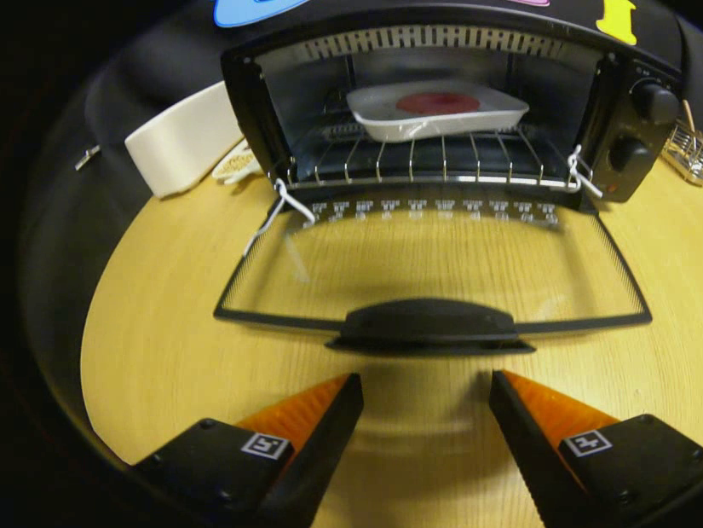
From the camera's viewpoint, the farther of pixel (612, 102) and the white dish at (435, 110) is the white dish at (435, 110).
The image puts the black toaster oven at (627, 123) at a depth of 9.6 centimeters.
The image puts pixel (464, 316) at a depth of 11.8 centimeters.
